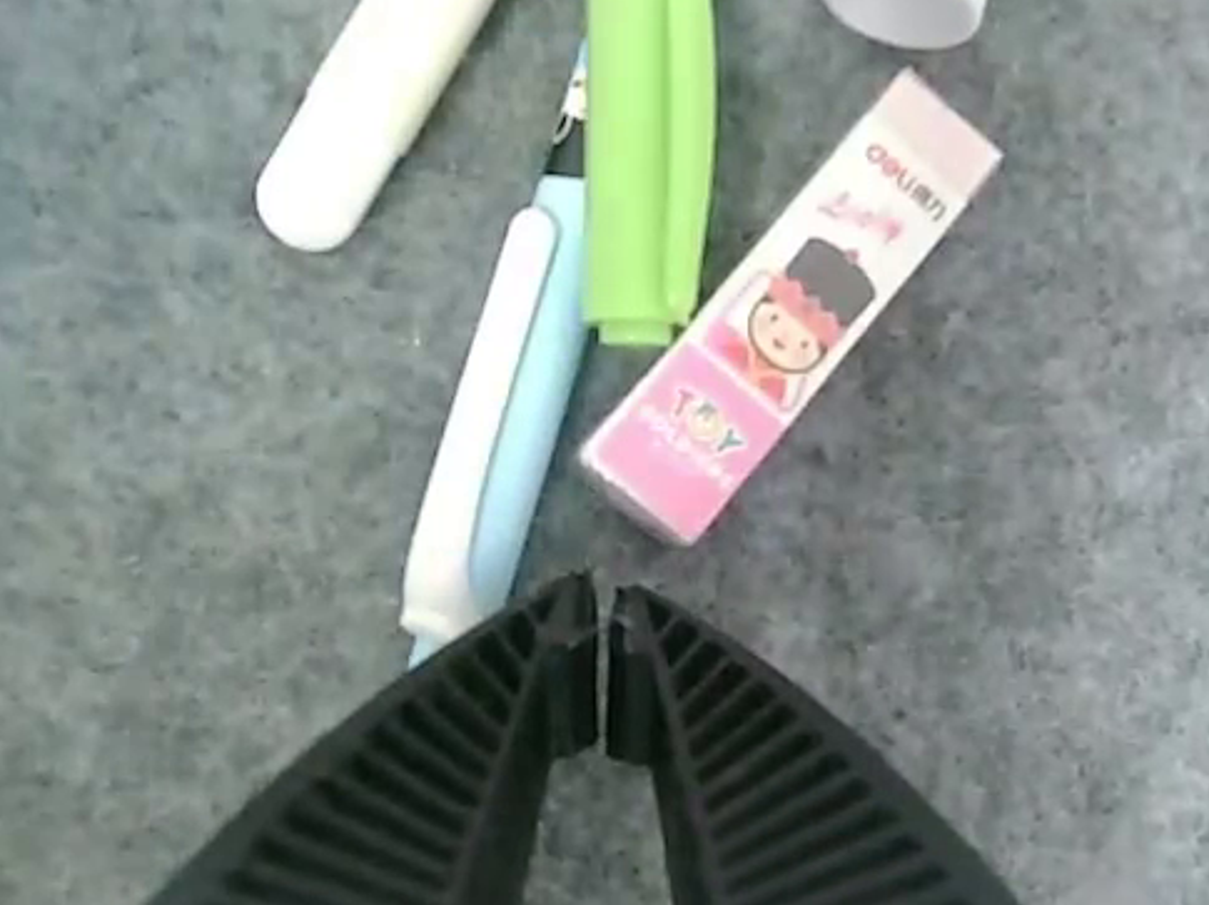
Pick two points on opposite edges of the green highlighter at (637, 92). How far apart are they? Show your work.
True span ≈ 1.4 cm
Endpoints: (587, 92), (716, 92)
Apparent span = 716 − 587 = 129 px
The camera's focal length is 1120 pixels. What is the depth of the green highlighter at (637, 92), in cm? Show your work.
Depth = focal length × true span ÷ apparent span = 1120 × 1.4 ÷ 129 = 12.2 cm
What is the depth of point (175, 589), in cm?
12.4
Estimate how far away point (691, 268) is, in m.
0.119
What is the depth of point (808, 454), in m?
0.140
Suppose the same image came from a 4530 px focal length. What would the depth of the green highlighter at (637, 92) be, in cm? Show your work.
Depth = focal length × true span ÷ apparent span = 4530 × 1.4 ÷ 129 = 49.2 cm
